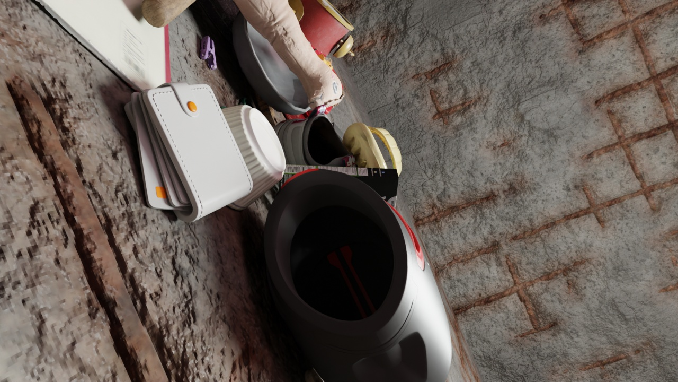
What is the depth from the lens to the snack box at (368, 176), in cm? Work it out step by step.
Edge pixels: (285, 167), (397, 188)
Real size across the view ≈ 14.6 cm
Size in pixels = √((397 - 285)² + (188 - 167)²) = 114 px
Focal length ≈ 490 px
Distance from the camera = focal length × real size / size in pixels = 490 × 14.6 / 114 = 62.8 cm
